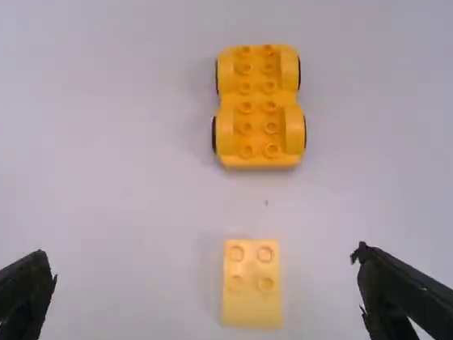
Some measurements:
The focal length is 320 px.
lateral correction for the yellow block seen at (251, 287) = Right
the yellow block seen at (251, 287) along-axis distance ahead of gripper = 5.3 centimeters
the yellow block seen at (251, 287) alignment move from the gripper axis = Right 2.6 centimeters, then down 7.2 centimeters
